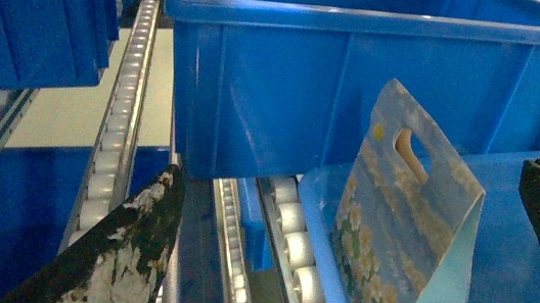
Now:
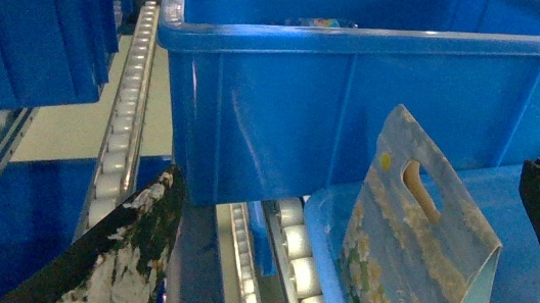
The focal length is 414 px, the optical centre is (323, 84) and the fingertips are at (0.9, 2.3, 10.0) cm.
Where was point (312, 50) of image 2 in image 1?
[311, 26]
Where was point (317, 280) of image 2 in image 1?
[310, 252]
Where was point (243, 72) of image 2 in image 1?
[246, 45]
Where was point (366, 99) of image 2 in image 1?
[361, 79]
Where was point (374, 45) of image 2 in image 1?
[371, 25]
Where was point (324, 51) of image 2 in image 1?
[323, 28]
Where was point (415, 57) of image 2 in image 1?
[409, 39]
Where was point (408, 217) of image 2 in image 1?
[399, 180]
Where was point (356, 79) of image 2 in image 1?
[352, 58]
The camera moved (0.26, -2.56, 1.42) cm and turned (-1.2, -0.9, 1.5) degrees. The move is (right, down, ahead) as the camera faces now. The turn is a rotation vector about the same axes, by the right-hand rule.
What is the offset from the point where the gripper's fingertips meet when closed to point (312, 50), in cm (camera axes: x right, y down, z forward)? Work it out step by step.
In image 1: (311, 26)
Lens distortion: small
Without the rotation = (311, 26) rotated by (1.2, 0.9, -1.5) degrees = (316, 17)
Shift in y = 17 − 50 = -33 px
Pixels from centre = 17 − 84 = -67 px
Depth = (focal length × move down − pixels from centre × move ahead) / shift = (414 × (-2.56) − (-67) × 1.42) / (-33) = (-1059.84 − (-95.14)) / (-33) = -964.7 / (-33) = 29.2 cm
Right of the camera = (x − centre x) × depth / focal length = (312 − 323) × 29.2 / 414 = -0.8 cm
Down from the camera = (y − centre y) × depth / focal length = (50 − 84) × 29.2 / 414 = -2.4 cm
From the fingertips = (right, down, depth) − fingertips = (-0.8, -2.4, 29.2) − (0.9, 2.3, 10.0) = (-1.7, -4.7, 19.2) cm
Between the fingers? no
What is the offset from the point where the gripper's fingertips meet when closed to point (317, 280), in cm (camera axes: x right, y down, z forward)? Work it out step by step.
In image 1: (310, 252)
Lens distortion: small
Without the rotation = (310, 252) rotated by (1.2, 0.9, -1.5) degrees = (321, 242)
Shift in y = 242 − 280 = -38 px
Pixels from centre = 242 − 84 = 158 px
Depth = (focal length × move down − pixels from centre × move ahead) / shift = (414 × (-2.56) − 158 × 1.42) / (-38) = (-1059.84 − 224.36) / (-38) = -1284.2 / (-38) = 33.8 cm
Right of the camera = (x − centre x) × depth / focal length = (317 − 323) × 33.8 / 414 = -0.5 cm
Down from the camera = (y − centre y) × depth / focal length = (280 − 84) × 33.8 / 414 = 16.0 cm
From the fingertips = (right, down, depth) − fingertips = (-0.5, 16.0, 33.8) − (0.9, 2.3, 10.0) = (-1.4, 13.7, 23.8) cm
Between the fingers? no
